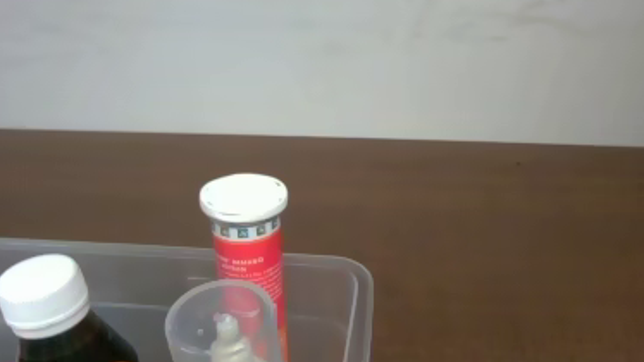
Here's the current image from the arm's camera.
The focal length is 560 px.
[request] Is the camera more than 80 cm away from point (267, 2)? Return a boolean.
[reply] False
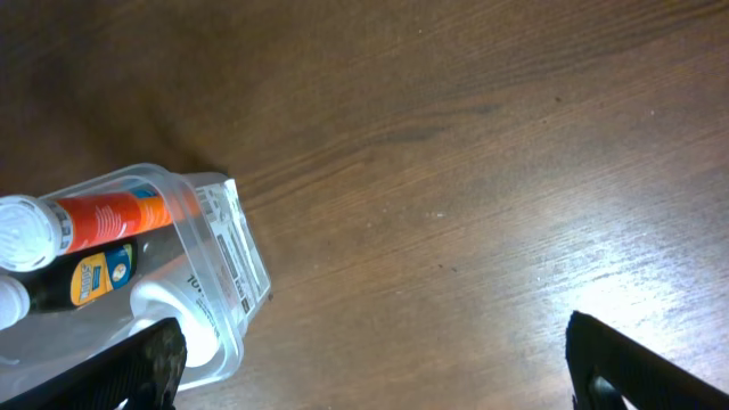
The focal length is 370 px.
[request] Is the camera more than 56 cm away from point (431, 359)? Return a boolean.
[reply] False
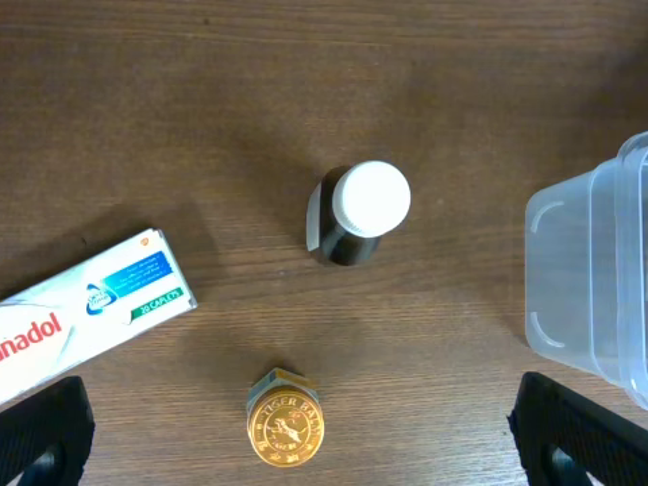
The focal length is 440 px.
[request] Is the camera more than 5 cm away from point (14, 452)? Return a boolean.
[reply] True
